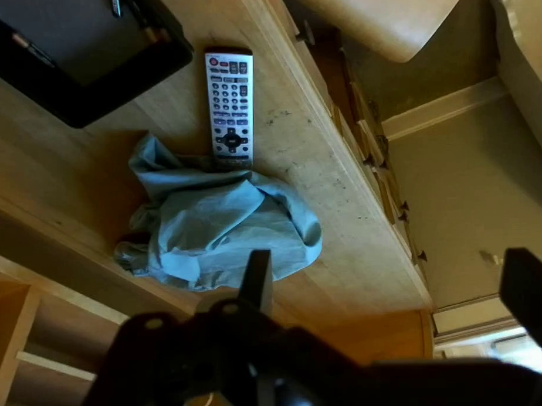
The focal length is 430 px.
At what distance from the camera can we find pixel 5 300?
1.722 ft

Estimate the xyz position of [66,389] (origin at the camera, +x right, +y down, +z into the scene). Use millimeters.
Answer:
(-261, 241, 577)

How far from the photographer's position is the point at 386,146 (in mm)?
1324

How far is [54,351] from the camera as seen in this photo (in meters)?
0.67

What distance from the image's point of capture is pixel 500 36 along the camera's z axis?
1.19m

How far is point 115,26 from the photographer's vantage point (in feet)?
1.47

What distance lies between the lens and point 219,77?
1.574ft

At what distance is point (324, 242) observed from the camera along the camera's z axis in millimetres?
780

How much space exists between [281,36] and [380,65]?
0.97m

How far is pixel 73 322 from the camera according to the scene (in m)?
0.61

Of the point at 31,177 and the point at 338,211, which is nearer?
the point at 31,177

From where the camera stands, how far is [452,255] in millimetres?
1145

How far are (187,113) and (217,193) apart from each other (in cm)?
10.4

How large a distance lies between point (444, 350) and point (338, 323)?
10.39 inches

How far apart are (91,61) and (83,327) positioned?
36.1 cm

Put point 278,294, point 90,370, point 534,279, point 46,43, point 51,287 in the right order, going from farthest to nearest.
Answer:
point 278,294 > point 90,370 > point 51,287 > point 46,43 > point 534,279

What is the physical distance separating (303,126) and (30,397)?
495mm

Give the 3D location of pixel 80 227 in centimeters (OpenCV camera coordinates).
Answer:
(-29.7, 3.9, 70.6)

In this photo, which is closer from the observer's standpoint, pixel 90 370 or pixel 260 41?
pixel 260 41

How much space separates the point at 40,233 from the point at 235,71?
43.5 cm

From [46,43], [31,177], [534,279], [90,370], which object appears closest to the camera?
[534,279]

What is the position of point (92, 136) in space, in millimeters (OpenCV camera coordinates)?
(-223, -84, 566)

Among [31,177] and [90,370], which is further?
[90,370]
